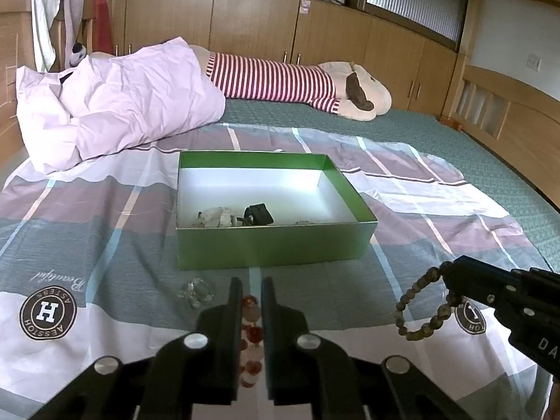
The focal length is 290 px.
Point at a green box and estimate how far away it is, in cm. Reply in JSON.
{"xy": [297, 186], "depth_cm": 55.2}
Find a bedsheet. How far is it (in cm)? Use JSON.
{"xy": [90, 228], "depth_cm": 37.6}
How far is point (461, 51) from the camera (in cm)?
116.7
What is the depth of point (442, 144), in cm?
100.3
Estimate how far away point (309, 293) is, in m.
0.356
